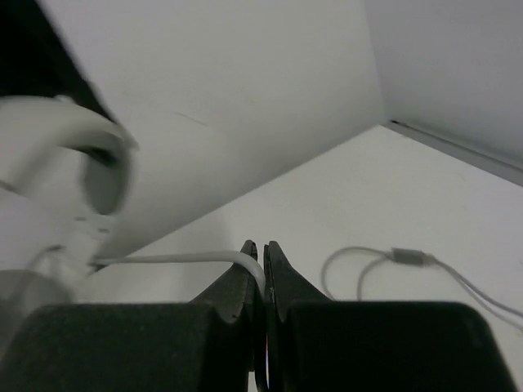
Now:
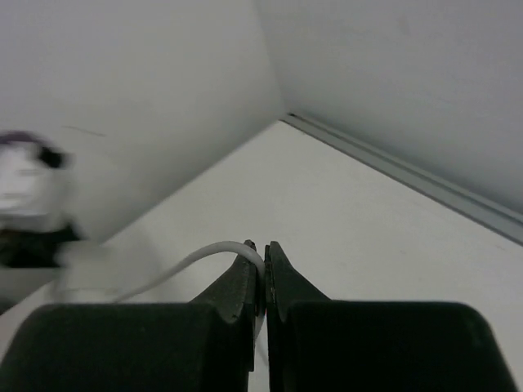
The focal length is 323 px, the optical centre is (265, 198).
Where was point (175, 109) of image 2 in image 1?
[273, 107]
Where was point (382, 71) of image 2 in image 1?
[510, 56]
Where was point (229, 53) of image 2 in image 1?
[333, 55]
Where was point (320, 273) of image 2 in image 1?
[407, 275]
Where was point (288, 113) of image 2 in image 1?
[391, 120]
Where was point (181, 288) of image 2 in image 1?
hidden
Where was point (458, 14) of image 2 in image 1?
out of view
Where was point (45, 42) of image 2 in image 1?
[172, 36]
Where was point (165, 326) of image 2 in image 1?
on the gripper
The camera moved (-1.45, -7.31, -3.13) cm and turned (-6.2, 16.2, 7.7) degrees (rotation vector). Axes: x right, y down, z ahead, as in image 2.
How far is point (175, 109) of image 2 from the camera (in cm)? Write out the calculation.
In image 1: (273, 107)
Lens distortion: small
With the camera's turn undone = (273, 107) rotated by (6.2, -16.2, -7.7) degrees = (162, 69)
Disparity in y = 69 − 109 = -40 px
Pixels from centre = 69 − 198 = -129 px
Depth = (focal length × move down − pixels from centre × move ahead) ÷ disparity = (323 × (-7.31) − (-129) × (-3.13)) ÷ (-40) = (-2361.13 − 403.77) ÷ (-40) = -2764.9 ÷ (-40) = 69.1 cm
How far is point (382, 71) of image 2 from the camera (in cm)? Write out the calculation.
In image 1: (510, 56)
Lens distortion: small
With the camera's turn undone = (510, 56) rotated by (6.2, -16.2, -7.7) degrees = (378, 13)
Disparity in y = 13 − 71 = -58 px
Pixels from centre = 13 − 198 = -185 px
Depth = (focal length × move down − pixels from centre × move ahead) ÷ disparity = (323 × (-7.31) − (-185) × (-3.13)) ÷ (-58) = (-2361.13 − 579.05) ÷ (-58) = -2940.18 ÷ (-58) = 50.7 cm
